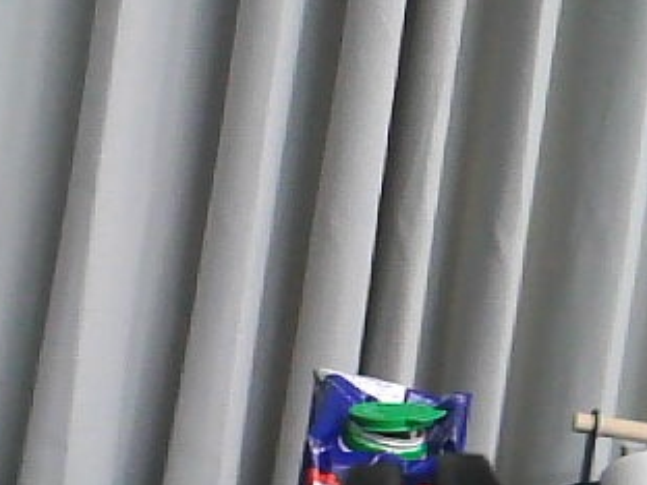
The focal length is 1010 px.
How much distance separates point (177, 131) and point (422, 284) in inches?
8.99

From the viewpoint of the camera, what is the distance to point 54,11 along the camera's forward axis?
83.7 cm

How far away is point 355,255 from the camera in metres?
0.785

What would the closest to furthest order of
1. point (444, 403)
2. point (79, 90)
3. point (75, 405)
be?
point (444, 403)
point (75, 405)
point (79, 90)

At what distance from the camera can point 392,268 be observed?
79.1 cm

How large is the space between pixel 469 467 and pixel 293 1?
0.722m

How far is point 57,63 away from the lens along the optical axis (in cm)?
83.9

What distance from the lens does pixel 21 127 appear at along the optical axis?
0.827 metres

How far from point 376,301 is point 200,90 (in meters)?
0.220

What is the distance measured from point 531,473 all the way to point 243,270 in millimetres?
280

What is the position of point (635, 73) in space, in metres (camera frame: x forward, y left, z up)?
(0.781, -0.244, 0.133)

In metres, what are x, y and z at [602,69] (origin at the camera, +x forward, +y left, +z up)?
(0.796, -0.221, 0.138)

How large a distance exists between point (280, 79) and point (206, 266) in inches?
6.08

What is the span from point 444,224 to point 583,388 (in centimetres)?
17.1

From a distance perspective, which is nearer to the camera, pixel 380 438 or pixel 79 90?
pixel 380 438

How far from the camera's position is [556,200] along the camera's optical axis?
2.633ft

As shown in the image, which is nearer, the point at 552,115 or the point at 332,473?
the point at 332,473

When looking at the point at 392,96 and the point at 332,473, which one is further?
the point at 392,96

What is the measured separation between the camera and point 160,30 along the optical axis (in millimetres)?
816

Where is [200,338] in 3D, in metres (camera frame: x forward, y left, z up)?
(0.794, 0.094, -0.074)

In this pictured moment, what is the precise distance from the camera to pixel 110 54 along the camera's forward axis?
2.591ft

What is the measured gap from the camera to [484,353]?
788 millimetres

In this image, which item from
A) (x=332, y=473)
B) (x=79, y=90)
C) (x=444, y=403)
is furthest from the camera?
(x=79, y=90)
